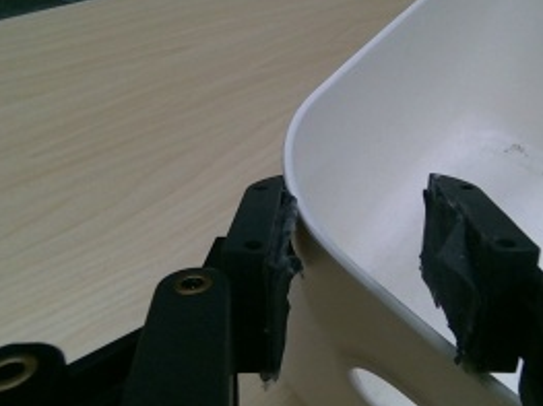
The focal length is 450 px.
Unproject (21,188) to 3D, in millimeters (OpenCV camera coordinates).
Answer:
(-154, -9, 296)

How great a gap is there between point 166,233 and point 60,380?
21.5cm

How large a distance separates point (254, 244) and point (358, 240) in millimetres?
167

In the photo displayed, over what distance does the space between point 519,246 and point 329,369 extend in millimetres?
99

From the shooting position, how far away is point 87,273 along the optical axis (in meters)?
0.26

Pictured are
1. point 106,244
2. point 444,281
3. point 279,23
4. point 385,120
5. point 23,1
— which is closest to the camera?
point 444,281

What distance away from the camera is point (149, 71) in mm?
372

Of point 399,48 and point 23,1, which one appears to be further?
point 23,1

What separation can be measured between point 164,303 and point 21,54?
393mm

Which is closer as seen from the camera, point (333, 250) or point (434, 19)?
point (333, 250)

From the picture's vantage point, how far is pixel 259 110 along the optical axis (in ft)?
1.12

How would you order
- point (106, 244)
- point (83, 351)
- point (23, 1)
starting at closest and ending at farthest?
point (83, 351), point (106, 244), point (23, 1)

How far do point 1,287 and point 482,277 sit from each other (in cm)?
25.5

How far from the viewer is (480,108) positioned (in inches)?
11.39

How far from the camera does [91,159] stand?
1.019 feet

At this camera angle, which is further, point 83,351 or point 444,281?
point 83,351

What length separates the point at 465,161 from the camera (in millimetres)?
287

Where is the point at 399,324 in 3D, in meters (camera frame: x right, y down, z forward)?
(0.025, 0.024, 0.087)

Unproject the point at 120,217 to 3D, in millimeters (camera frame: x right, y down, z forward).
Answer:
(-89, 8, 281)

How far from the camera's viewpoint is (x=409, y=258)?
0.815 feet

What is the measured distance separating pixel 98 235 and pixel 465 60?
23.6cm

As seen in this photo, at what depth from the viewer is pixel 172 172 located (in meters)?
0.30

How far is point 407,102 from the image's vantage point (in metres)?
0.21
